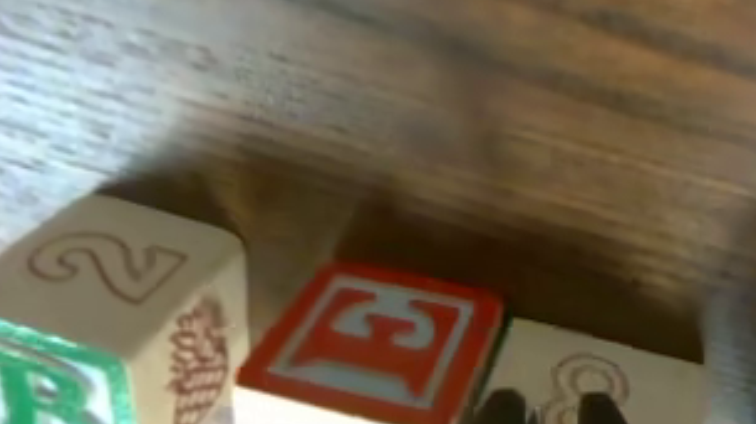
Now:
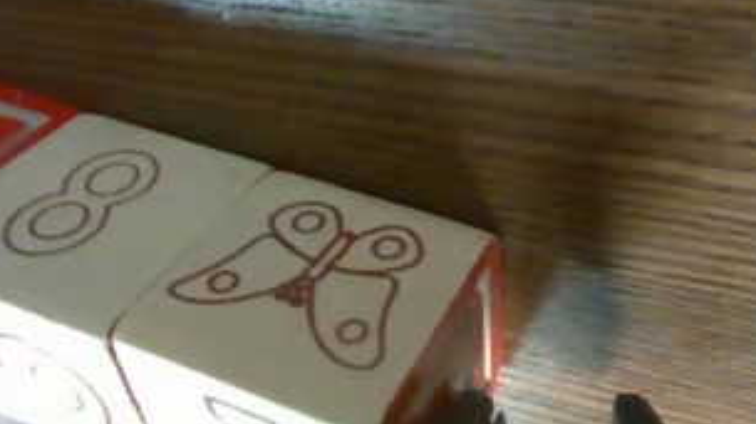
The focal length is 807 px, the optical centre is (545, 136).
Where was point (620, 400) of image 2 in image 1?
on the gripper
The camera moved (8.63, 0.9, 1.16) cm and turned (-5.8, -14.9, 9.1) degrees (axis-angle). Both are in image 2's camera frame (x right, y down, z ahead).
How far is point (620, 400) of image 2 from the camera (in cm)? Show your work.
Same point in image 1: it moves with the camera, so can't triangulate
Estimated depth ~ 8.9 cm
